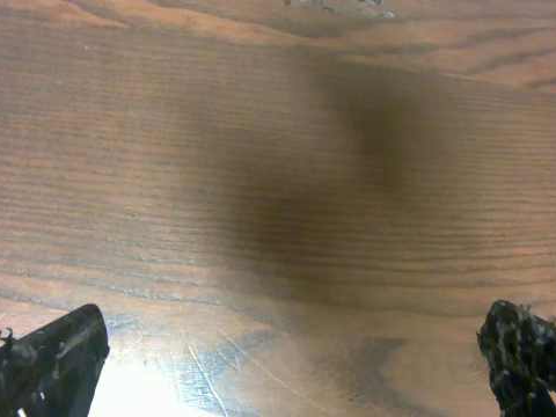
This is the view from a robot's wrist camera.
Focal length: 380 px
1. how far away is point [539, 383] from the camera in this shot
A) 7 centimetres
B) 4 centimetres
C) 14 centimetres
A) 7 centimetres
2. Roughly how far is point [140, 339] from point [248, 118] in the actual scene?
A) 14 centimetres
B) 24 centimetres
A) 14 centimetres
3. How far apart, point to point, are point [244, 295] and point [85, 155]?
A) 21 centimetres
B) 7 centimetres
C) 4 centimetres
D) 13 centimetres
D) 13 centimetres
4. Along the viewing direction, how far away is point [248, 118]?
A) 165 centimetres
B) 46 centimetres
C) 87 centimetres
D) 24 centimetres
D) 24 centimetres
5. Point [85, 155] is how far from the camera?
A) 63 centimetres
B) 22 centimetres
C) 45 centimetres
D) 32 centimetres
B) 22 centimetres
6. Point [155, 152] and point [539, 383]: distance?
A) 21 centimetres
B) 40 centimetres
A) 21 centimetres
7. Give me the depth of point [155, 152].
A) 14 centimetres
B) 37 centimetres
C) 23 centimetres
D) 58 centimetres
C) 23 centimetres
